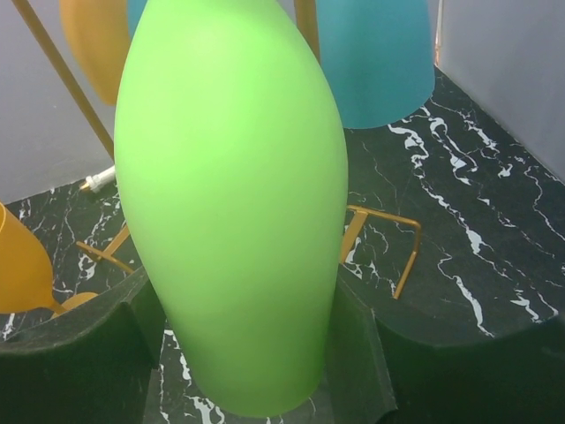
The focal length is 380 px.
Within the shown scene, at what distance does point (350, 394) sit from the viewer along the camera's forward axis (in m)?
0.10

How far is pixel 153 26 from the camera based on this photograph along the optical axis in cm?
8.4

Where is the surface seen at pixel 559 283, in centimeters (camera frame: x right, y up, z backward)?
(23.8, -6.2, -35.0)

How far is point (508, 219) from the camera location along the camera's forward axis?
15.71 inches

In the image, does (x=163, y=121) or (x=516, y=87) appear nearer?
(x=163, y=121)

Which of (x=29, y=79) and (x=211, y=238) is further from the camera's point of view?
(x=29, y=79)

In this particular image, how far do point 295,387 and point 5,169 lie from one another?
60.4 cm

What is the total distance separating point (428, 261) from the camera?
38.4 cm

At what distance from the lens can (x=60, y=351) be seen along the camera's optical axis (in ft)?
0.20

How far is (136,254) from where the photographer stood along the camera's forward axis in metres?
0.46

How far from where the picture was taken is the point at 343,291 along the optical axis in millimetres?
104

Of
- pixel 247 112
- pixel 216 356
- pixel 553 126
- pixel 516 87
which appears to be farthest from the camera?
pixel 516 87

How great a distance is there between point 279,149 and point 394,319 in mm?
43

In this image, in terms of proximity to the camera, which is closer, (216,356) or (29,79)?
(216,356)

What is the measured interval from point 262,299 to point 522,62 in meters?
0.46

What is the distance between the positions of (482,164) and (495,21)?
15.9 centimetres

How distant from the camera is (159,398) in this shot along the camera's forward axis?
0.34 m

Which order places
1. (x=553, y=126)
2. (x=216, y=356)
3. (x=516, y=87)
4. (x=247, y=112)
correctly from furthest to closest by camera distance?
(x=516, y=87)
(x=553, y=126)
(x=216, y=356)
(x=247, y=112)

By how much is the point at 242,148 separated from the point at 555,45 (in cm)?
42.1

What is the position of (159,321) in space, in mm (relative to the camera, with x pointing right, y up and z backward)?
(-38, -34, -115)

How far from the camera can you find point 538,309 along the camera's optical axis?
338 millimetres

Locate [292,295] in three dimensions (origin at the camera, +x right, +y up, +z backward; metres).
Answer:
(0.002, -0.021, -0.098)
